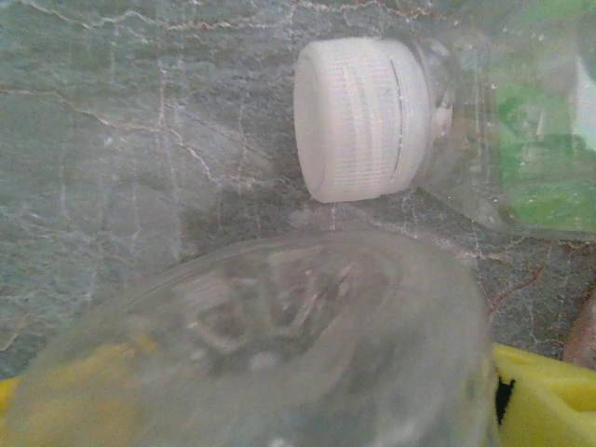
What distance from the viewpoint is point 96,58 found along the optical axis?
0.096 meters

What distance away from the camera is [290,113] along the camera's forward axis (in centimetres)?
10.4

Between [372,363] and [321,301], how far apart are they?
0.065ft

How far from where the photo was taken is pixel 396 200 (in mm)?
109

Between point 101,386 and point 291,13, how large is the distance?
0.352 feet

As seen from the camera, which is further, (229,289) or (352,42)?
(229,289)

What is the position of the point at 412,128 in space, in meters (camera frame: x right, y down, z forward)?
(0.021, -0.017, 0.064)

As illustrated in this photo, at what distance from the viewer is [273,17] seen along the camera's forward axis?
0.338 feet

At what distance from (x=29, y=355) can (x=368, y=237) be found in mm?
95

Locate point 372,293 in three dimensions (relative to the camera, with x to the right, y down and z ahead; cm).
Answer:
(2.1, 1.8, 9.8)

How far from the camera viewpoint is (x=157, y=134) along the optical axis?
98 millimetres

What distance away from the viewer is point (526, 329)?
11.5 cm

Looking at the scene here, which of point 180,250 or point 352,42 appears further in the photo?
point 180,250

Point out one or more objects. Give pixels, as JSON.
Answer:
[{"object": "clear bottle", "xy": [261, 345]}, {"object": "green-labelled bottle", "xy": [540, 140]}]

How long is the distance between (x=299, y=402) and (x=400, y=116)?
6.1 cm

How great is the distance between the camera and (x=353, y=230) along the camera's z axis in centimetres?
10.6

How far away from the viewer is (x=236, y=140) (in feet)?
0.333
